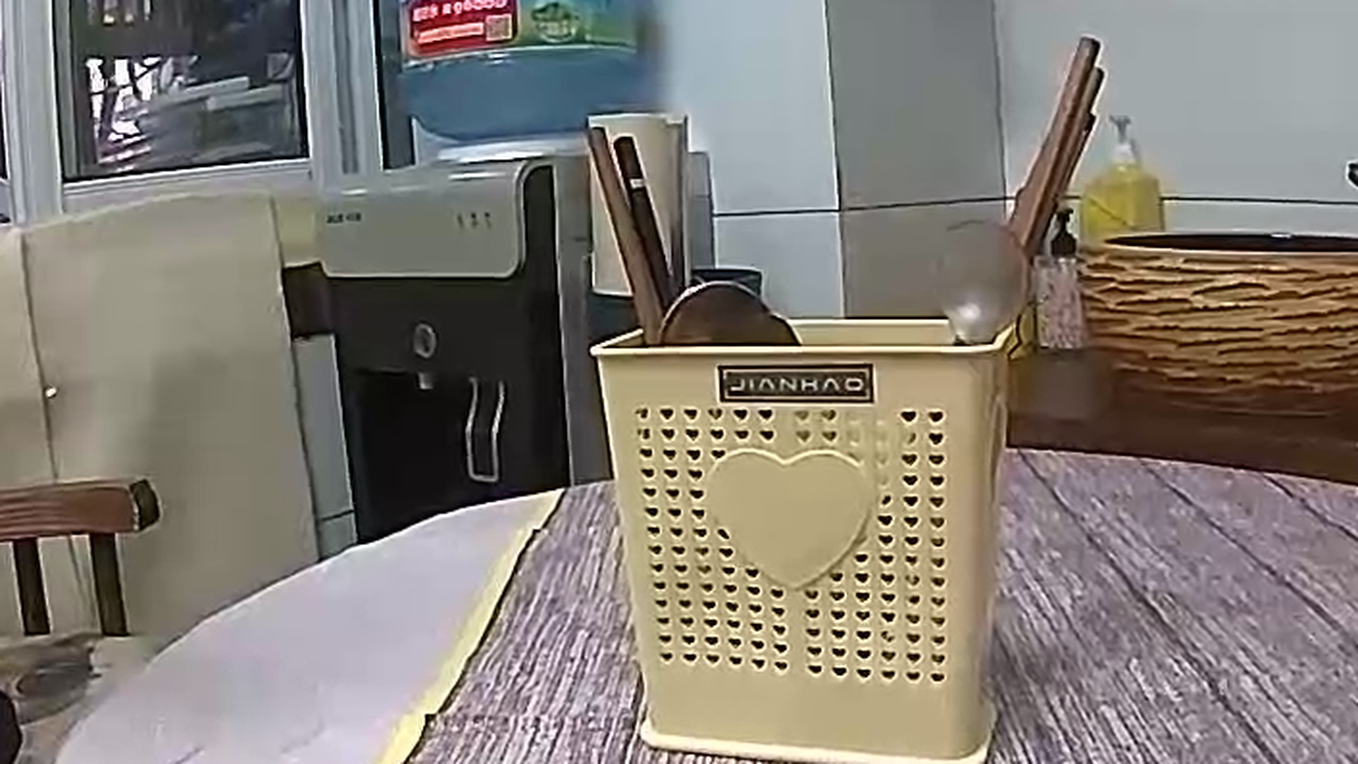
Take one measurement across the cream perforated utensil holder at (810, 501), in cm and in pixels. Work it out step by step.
Actual span ≈ 13.2 cm
Opposite edges: (623, 531), (995, 549)
Span in the image = √((995 − 623)² + (549 − 531)²) = 372 px
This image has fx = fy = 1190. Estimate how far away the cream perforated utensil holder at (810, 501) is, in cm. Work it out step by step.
Distance from the camera = focal length × actual span ÷ span in the image = 1190 × 13.2 ÷ 372 = 42.2 cm
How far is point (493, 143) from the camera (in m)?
1.136
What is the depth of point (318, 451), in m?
1.263
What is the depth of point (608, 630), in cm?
57.1
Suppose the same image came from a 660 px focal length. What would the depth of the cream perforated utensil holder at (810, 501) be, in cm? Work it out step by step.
Distance from the camera = focal length × actual span ÷ span in the image = 660 × 13.2 ÷ 372 = 23.4 cm
